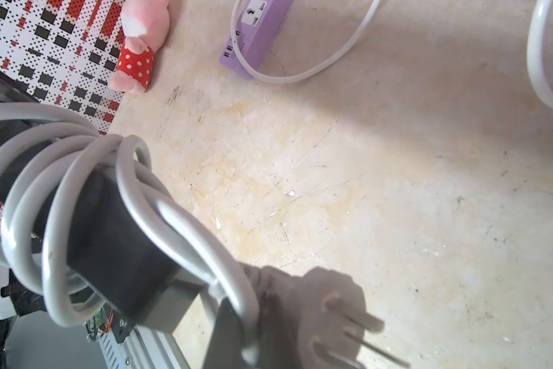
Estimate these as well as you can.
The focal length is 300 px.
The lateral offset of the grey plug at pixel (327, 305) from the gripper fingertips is 22 millimetres to the right.
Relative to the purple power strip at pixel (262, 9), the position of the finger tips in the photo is lower.
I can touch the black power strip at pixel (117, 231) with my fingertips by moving 47 millimetres to the left, 19 millimetres up and 18 millimetres forward.
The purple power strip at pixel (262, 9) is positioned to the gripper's right.
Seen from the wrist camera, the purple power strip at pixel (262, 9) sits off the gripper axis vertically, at 73 millimetres up.
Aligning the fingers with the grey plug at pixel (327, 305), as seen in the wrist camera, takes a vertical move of 15 millimetres up.
